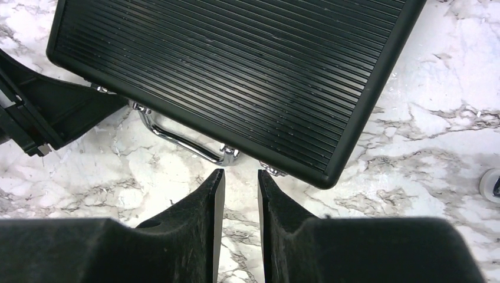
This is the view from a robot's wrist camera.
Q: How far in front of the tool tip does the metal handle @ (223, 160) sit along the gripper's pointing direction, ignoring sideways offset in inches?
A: Roughly 3.1 inches.
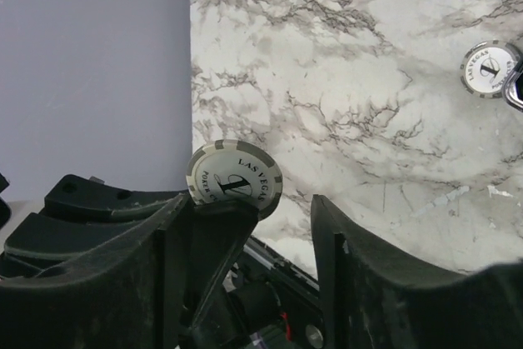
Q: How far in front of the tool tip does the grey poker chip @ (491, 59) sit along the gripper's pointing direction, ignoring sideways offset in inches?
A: Roughly 5.2 inches.
